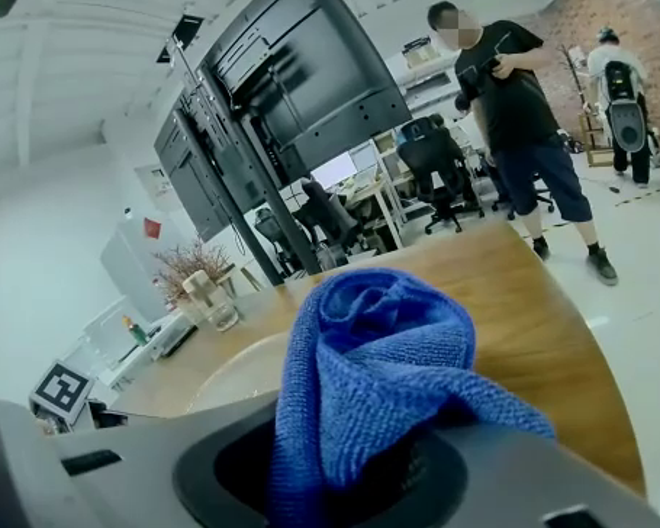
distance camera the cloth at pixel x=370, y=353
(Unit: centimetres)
Around 8.6 cm.
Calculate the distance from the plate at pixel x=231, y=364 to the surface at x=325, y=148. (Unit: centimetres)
Around 62.3 cm.
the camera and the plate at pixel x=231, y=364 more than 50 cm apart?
No.
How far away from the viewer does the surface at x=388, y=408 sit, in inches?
Around 2.4 in.
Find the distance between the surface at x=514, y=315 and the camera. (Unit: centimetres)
Around 17.5 cm.
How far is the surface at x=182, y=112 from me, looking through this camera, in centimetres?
Around 68.7 cm.
